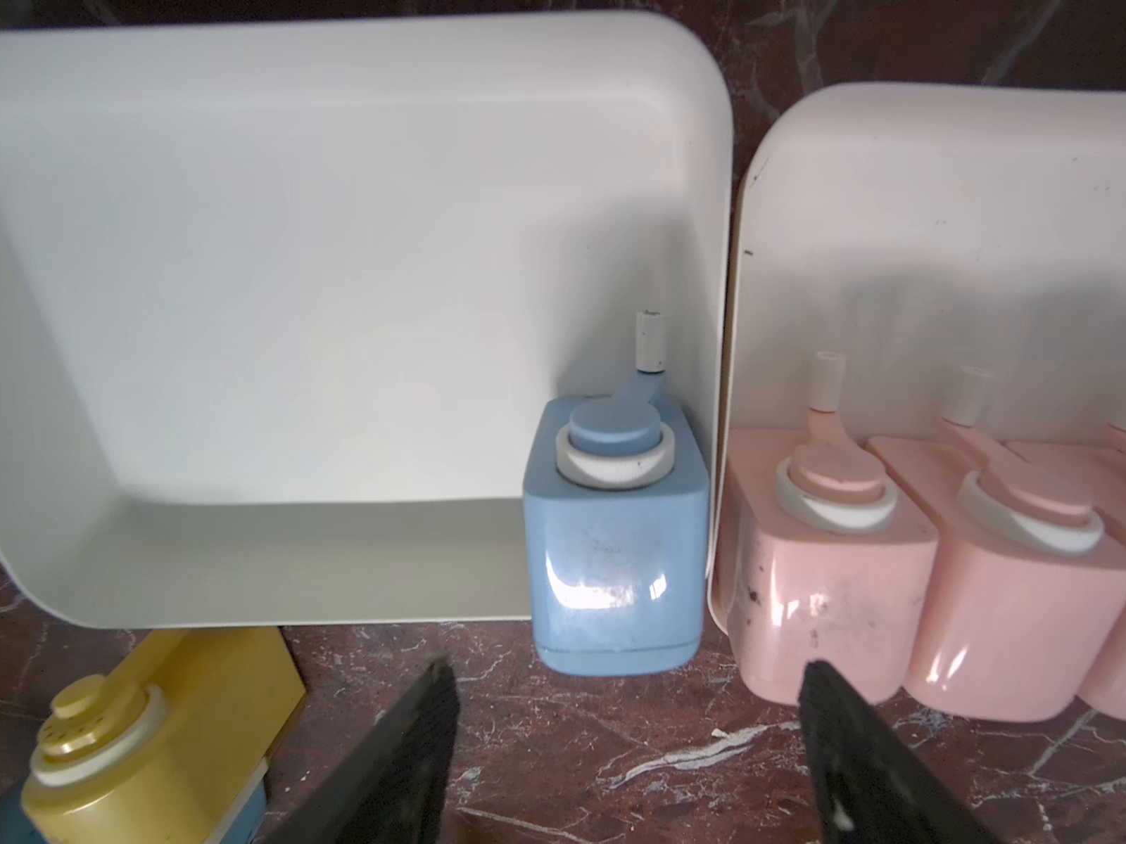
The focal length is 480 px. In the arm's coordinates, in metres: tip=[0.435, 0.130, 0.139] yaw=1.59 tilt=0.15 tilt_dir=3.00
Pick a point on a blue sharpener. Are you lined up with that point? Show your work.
Blue sharpener: at (615, 561)
Going straight down, the gripper lands at: (626, 562)
Error right in the image ≈ -0.003 m
Error up in the image ≈ 0.000 m
Image right, in the arm's axes = (cos(yaw), sin(yaw)) = (cos(1.59), sin(1.59)) = (-0.019, 1.000)
Image up, in the arm's axes = (-sin(yaw), cos(yaw)) = (-1.000, -0.019)
Move = error right * image right + error up * image up = -0.003 * (-0.019, 1.000) + 0.000 * (-1.000, -0.019) = (0.000, -0.003) m
Target = tip + move = (0.435, 0.130) + (0.000, -0.003) = (0.435, 0.127) m
Distance to move = sqrt(0.000^2 + (-0.003)^2) = 0.003 m
Lined up (within 0.02 m)? 0.003 < 0.02, so yes
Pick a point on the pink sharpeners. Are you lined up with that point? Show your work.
Pink sharpeners: at (825, 569)
Going straight down, the gripper lands at: (626, 562)
Error right in the image ≈ 0.058 m
Error up in the image ≈ -0.002 m
Image right, in the arm's axes = (cos(yaw), sin(yaw)) = (cos(1.59), sin(1.59)) = (-0.019, 1.000)
Image up, in the arm's axes = (-sin(yaw), cos(yaw)) = (-1.000, -0.019)
Move = error right * image right + error up * image up = 0.058 * (-0.019, 1.000) + (-0.002) * (-1.000, -0.019) = (0.001, 0.058) m
Target = tip + move = (0.435, 0.130) + (0.001, 0.058) = (0.436, 0.188) m
Distance to move = sqrt(0.001^2 + 0.058^2) = 0.058 m
Lined up (within 0.02 m)? 0.058 >= 0.02, so no
